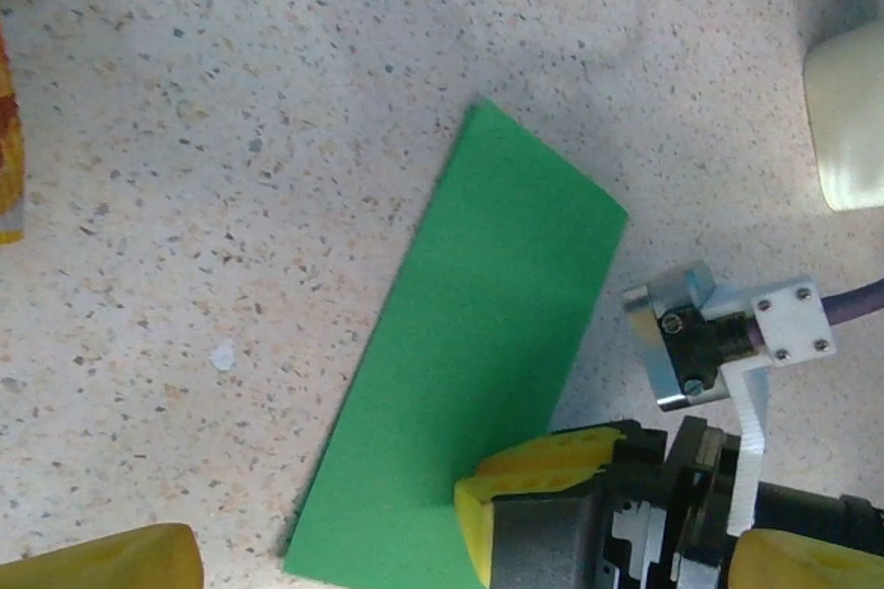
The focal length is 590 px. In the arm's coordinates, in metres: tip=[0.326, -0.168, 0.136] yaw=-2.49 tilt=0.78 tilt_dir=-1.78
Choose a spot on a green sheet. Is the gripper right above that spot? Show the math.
Green sheet: at (473, 345)
Going straight down, the gripper lands at: (238, 448)
Error right in the image ≈ 0.095 m
Error up in the image ≈ 0.034 m
Image right, in the arm's axes = (cos(yaw), sin(yaw)) = (cos(-2.49), sin(-2.49)) = (-0.795, -0.606)
Image up, in the arm's axes = (-sin(yaw), cos(yaw)) = (0.606, -0.795)
Move = error right × image right + error up × image up = 0.095 × (-0.795, -0.606) + 0.034 × (0.606, -0.795) = (-0.055, -0.085) m
New position = tip + move = (0.326, -0.168) + (-0.055, -0.085) = (0.271, -0.253) m
Length of the move = √((-0.055)² + (-0.085)²) = 0.101 m
Lined up (within 0.02 m)? 0.101 ≥ 0.02, so no
